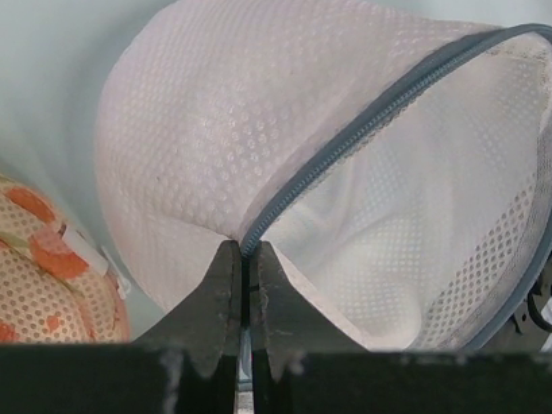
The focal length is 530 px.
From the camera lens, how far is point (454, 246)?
0.23 metres

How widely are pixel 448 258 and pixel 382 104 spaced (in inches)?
4.82

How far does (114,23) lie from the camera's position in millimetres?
226

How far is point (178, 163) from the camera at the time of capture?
0.525 ft

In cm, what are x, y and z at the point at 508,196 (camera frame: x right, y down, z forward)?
(9.6, -0.5, 22.2)

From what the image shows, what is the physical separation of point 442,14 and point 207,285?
0.32 metres

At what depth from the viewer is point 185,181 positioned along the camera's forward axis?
0.15 metres

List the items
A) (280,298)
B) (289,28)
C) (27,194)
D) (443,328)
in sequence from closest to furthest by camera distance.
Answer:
(280,298) < (289,28) < (27,194) < (443,328)

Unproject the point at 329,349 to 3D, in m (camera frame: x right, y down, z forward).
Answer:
(0.008, 0.021, 0.078)

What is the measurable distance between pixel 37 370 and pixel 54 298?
0.17 metres

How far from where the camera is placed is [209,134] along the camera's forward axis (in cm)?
15.7

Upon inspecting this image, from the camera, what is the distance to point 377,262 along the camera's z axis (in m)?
0.24

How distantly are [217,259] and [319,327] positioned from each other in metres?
0.04

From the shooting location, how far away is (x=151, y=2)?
236mm

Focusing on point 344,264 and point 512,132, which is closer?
point 512,132

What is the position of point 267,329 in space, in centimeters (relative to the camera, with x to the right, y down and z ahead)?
(-0.1, 2.0, 8.6)

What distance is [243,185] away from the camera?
5.59 inches

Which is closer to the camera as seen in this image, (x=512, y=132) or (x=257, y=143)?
(x=257, y=143)

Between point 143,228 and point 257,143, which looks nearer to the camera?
point 257,143

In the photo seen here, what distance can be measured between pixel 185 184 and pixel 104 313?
0.285 ft

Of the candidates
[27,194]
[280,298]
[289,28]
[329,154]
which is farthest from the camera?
[27,194]

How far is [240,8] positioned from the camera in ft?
0.63

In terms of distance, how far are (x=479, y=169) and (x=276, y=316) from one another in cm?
16.2
